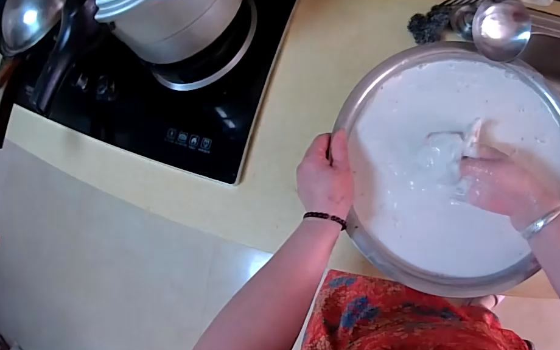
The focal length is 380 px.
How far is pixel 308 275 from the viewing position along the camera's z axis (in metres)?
0.397

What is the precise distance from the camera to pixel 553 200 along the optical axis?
1.097 ft

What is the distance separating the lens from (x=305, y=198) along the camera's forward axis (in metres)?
0.452

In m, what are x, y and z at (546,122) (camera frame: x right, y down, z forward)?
(0.358, -0.063, 0.413)

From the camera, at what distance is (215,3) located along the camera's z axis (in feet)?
1.631

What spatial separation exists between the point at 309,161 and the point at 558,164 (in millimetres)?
334

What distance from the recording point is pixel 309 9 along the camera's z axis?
0.649 m

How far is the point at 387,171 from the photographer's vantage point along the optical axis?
0.471 meters

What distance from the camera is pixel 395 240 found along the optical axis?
0.450 meters

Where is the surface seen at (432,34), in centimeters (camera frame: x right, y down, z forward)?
(24.4, -23.2, 54.9)

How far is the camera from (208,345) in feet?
1.079

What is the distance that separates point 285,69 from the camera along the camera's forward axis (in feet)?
2.097

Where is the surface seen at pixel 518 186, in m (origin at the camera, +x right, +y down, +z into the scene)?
(0.254, 0.020, 0.350)

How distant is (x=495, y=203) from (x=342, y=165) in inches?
7.31
